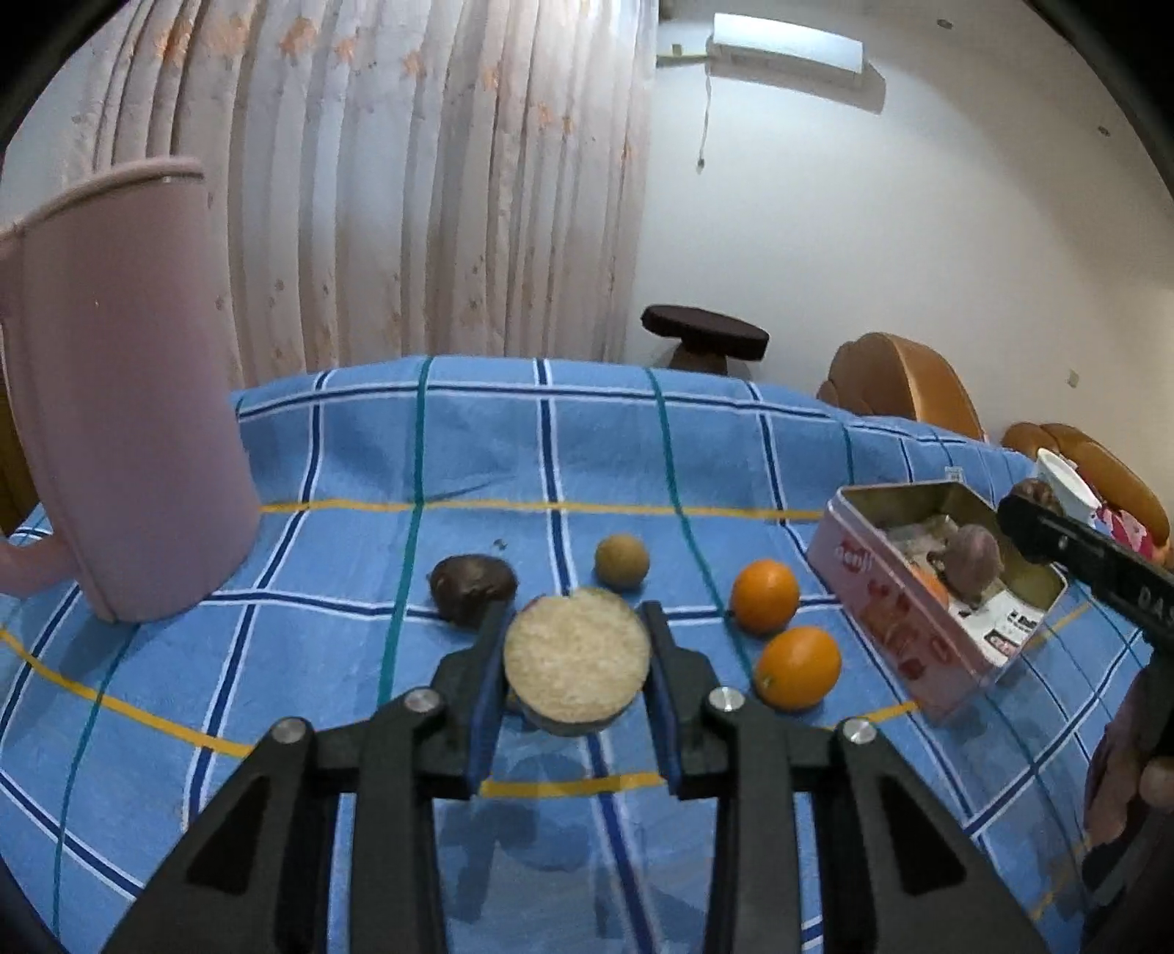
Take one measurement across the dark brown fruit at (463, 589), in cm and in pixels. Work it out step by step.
Physical span ≈ 3.6 cm
Edges: (438, 612), (499, 558)
Span in pixels = √((499 - 438)² + (612 - 558)²) = 81 px
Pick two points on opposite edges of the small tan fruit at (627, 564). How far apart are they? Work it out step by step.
Physical span ≈ 2.7 cm
Edges: (594, 564), (650, 564)
Span in pixels = 650 - 594 = 56 px
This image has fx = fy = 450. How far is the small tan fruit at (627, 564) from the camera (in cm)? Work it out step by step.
Distance from the camera = focal length × physical span / span in pixels = 450 × 2.7 / 56 = 21.7 cm
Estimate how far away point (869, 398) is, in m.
1.345
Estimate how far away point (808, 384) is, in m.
2.255
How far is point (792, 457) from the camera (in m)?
0.297
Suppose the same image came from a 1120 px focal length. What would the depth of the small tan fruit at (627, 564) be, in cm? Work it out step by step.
Distance from the camera = focal length × physical span / span in pixels = 1120 × 2.7 / 56 = 54.0 cm
